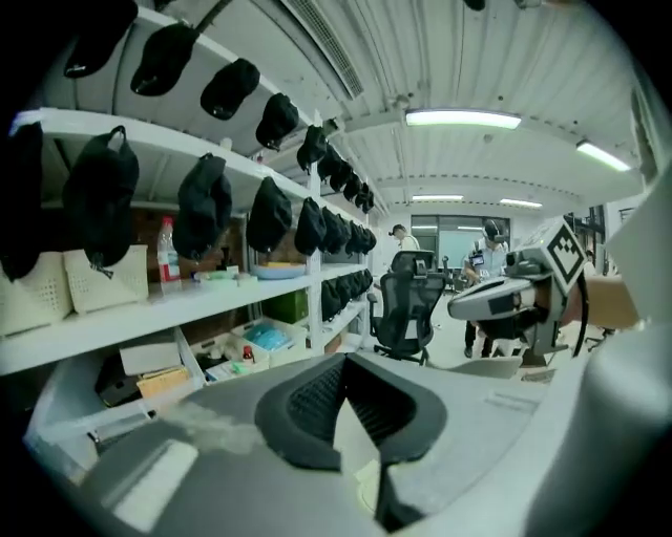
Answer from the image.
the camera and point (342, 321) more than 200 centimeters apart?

Nope

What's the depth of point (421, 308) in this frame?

115 centimeters

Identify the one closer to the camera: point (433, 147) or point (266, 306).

Point (266, 306)

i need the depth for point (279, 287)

60 centimeters

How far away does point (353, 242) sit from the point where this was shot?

122 centimeters

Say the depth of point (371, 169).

280 centimeters

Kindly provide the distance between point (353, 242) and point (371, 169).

246 centimeters

